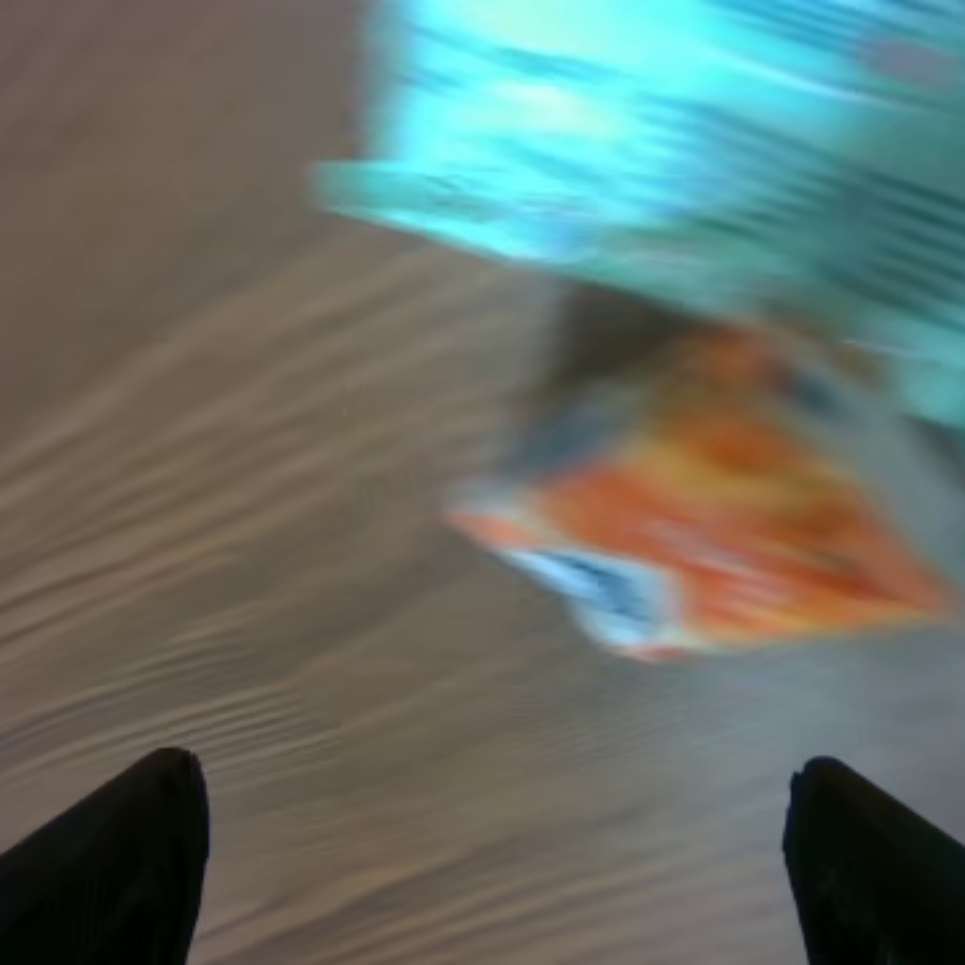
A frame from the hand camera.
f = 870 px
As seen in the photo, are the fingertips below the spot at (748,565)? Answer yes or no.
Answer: Yes.
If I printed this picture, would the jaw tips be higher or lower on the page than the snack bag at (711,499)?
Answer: Lower.
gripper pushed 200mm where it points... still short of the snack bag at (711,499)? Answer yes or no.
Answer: No.
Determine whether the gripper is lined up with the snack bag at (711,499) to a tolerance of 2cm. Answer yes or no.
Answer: No.
